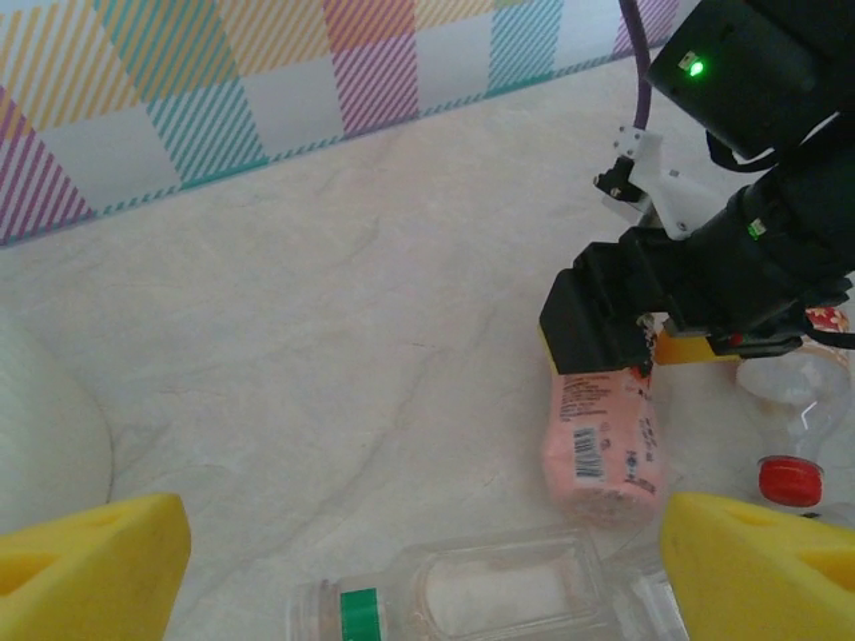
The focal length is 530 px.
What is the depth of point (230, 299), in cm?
43.0
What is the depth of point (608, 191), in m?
0.315
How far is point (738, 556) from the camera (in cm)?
7.2
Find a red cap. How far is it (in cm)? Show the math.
Position in the image: (791, 481)
Edge pixels: (790, 457), (790, 505)
Size in the image = 505 − 457 = 48 px
True size ≈ 2.7 cm
Depth = focal length × true size / size in the image = 530 × 2.7 / 48 = 29.8 cm
